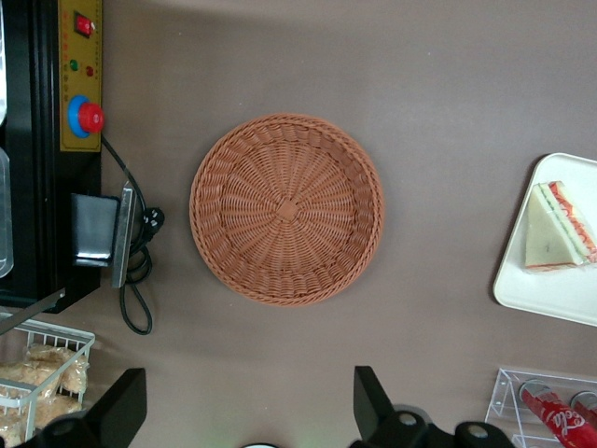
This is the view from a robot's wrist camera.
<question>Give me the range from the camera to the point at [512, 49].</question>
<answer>Roughly 21.3 inches from the viewpoint.</answer>
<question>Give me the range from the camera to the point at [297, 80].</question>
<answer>Roughly 21.7 inches from the viewpoint.</answer>
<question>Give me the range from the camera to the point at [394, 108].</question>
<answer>Roughly 22.0 inches from the viewpoint.</answer>
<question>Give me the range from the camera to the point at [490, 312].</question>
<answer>Roughly 24.5 inches from the viewpoint.</answer>
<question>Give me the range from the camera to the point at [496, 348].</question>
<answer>Roughly 25.0 inches from the viewpoint.</answer>
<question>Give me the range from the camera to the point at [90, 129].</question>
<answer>Roughly 19.6 inches from the viewpoint.</answer>
